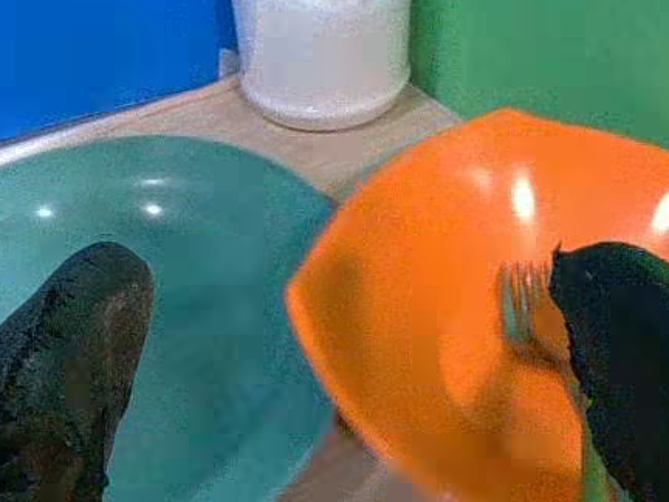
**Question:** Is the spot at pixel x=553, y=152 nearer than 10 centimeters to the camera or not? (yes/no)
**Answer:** no

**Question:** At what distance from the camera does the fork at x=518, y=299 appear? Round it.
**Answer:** 26 centimeters

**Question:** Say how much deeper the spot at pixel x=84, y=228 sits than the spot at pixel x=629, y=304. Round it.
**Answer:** 22 centimeters

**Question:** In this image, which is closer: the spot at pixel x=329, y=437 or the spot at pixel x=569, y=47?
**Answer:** the spot at pixel x=329, y=437

